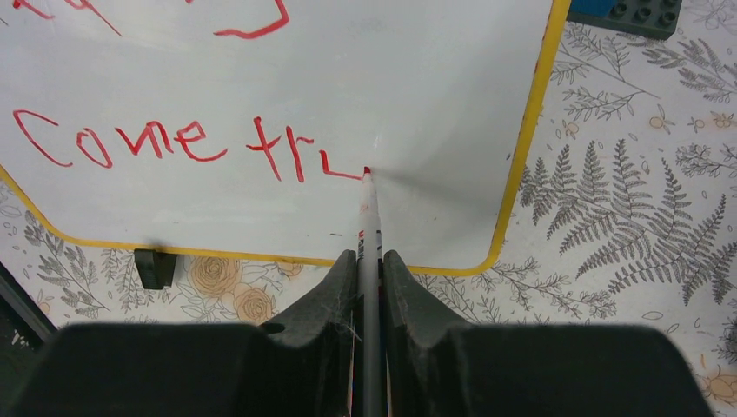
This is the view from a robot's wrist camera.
From the look of it, the point at [32, 218] is 298 mm from the camera.
Seen from the camera, the point at [247, 88] lies at a depth of 167 mm.
Of the pair the point at [436, 287] and the point at [384, 95], the one farther out is the point at [436, 287].
The point at [198, 258] has a depth from the camera of 277 mm.
The distance between the camera and the point at [620, 230] comes out to 249 mm.
The point at [19, 358] lies at roughly 277 mm from the camera.
In the real scene, the point at [198, 258] and the point at [32, 218] are separated by 149 mm, point to point.
